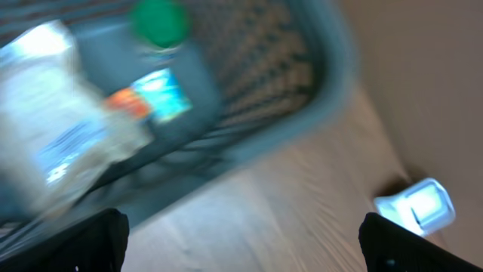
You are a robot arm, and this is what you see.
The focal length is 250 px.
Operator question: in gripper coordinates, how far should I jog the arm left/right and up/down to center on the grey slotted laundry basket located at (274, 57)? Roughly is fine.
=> 4 cm right, then 3 cm up
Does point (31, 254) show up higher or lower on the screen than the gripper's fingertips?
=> lower
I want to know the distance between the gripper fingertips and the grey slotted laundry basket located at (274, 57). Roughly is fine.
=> approx 23 cm
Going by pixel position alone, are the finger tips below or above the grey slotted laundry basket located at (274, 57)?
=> below
